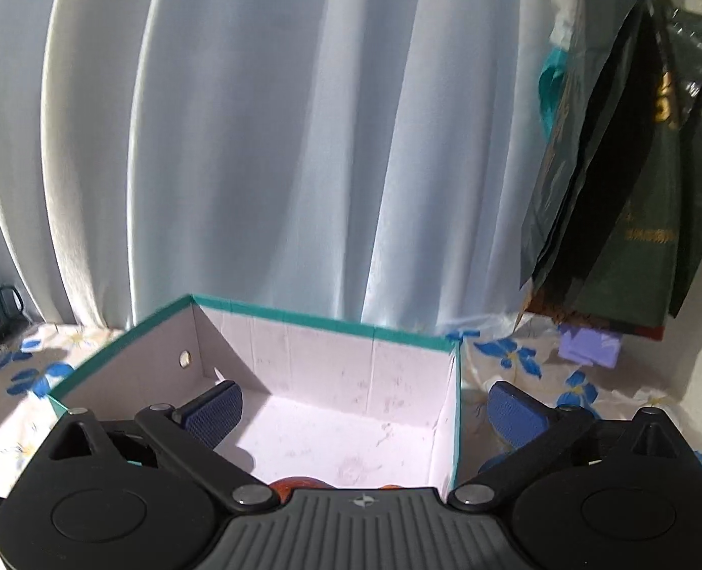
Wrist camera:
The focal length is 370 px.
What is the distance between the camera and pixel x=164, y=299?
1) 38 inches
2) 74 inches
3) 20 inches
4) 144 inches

3)

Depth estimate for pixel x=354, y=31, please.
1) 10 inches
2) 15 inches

2)

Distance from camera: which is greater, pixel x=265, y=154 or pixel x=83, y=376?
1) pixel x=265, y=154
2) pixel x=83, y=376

1)

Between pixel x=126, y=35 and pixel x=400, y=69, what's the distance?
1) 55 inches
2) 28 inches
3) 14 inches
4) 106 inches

3)

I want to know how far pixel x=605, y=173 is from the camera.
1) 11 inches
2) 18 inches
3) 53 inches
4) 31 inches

1)

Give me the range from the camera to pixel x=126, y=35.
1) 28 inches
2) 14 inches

2)

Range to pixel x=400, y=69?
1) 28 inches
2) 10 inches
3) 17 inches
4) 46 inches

3)

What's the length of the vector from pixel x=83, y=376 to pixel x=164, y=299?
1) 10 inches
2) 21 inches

1)

